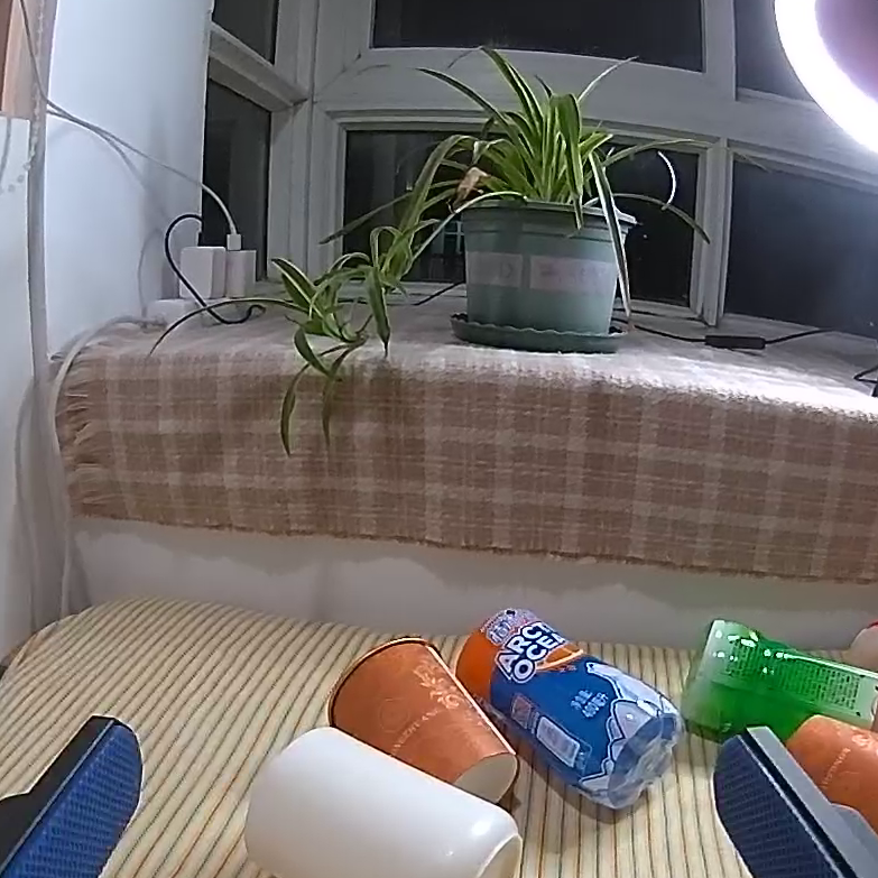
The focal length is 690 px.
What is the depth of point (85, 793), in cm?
8.6
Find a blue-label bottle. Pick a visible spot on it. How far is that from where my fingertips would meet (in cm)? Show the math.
Where the fingertips would meet: at (419, 712), depth ≈ 13.1 cm
Blue-label bottle: at (576, 708), depth ≈ 33.2 cm
Ahead = object depth − fingertip depth = 33.2 − 13.1 = 20.1 cm
Right of the fingertips ≈ 7.8 cm
Down from the fingertips ≈ 5.3 cm
Distance = √(ahead² + right² + down²) = √(20.1² + 7.8² + 5.3²) = 22.2 cm
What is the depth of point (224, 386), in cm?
47.0
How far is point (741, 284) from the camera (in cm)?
109.2
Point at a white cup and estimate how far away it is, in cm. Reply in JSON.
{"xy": [379, 844], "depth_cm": 23.6}
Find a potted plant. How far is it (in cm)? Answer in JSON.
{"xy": [537, 255], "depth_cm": 50.2}
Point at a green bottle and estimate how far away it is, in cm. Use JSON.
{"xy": [768, 681], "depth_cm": 35.8}
